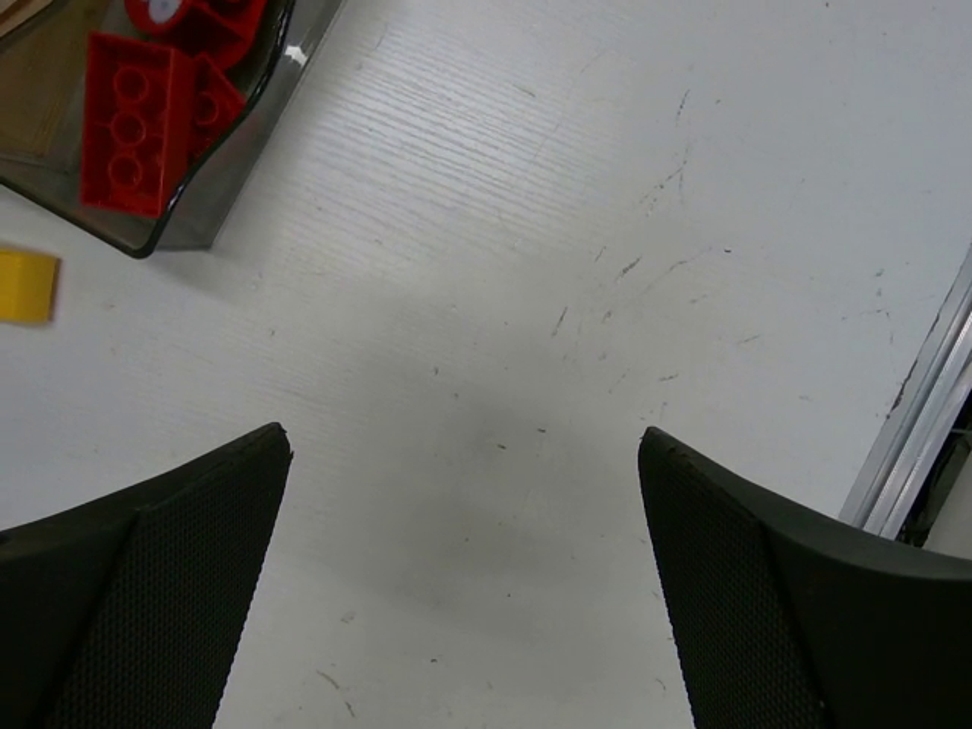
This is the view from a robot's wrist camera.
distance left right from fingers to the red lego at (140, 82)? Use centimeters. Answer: 13 left
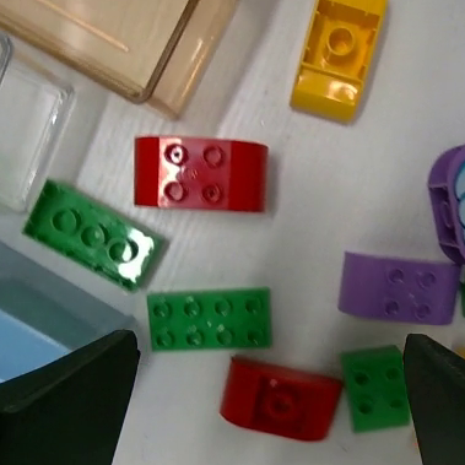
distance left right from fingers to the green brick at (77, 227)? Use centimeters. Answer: 10 left
